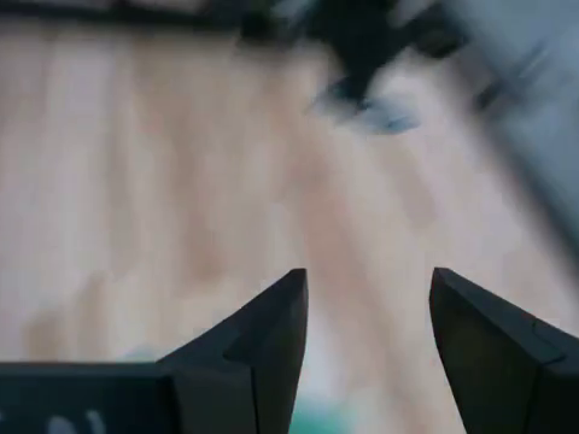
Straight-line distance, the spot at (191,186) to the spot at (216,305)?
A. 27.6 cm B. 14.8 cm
B. 14.8 cm
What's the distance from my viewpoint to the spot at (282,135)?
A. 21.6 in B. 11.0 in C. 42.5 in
A. 21.6 in
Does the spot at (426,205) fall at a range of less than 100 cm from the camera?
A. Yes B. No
A. Yes
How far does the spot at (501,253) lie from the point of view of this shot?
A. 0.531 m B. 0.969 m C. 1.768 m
A. 0.531 m
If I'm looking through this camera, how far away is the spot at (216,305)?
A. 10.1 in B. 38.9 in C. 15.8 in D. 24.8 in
C. 15.8 in
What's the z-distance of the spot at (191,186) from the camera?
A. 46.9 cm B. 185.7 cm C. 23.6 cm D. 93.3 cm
A. 46.9 cm
